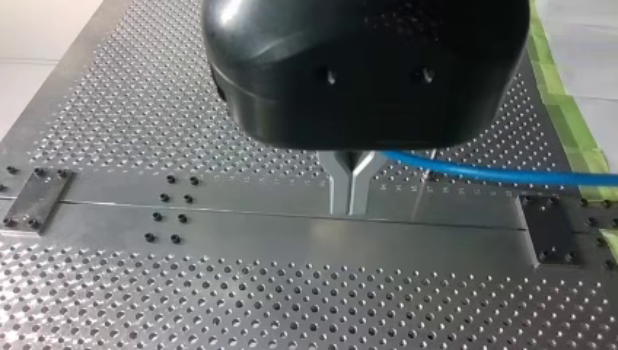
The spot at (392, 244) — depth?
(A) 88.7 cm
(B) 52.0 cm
(B)
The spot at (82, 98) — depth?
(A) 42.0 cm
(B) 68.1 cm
(B)
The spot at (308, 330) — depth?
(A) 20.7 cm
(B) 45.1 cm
(B)
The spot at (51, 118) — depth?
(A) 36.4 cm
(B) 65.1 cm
(B)
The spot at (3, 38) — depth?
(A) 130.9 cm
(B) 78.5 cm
(B)
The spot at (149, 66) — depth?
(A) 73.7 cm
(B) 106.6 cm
(A)
